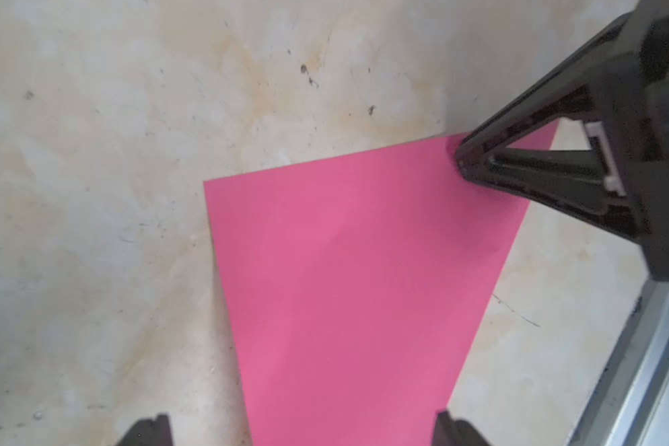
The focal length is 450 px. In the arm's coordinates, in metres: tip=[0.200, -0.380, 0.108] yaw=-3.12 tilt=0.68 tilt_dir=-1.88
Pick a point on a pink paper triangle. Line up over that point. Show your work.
Pink paper triangle: at (340, 309)
Going straight down, the gripper lands at: (226, 343)
Gap right in the picture ≈ 0.049 m
Gap up in the picture ≈ 0.011 m
Picture right, in the arm's axes = (cos(yaw), sin(yaw)) = (cos(-3.12), sin(-3.12)) = (-1.000, -0.022)
Picture up, in the arm's axes = (-sin(yaw), cos(yaw)) = (0.022, -1.000)
Move = gap right * picture right + gap up * picture up = 0.049 * (-1.000, -0.022) + 0.011 * (0.022, -1.000) = (-0.049, -0.012) m
New position = tip + move = (0.200, -0.380) + (-0.049, -0.012) = (0.151, -0.392) m
Length of the move = sqrt((-0.049)^2 + (-0.012)^2) = 0.050 m
Lined up before moving (within 0.02 m)? 0.050 >= 0.02, so no
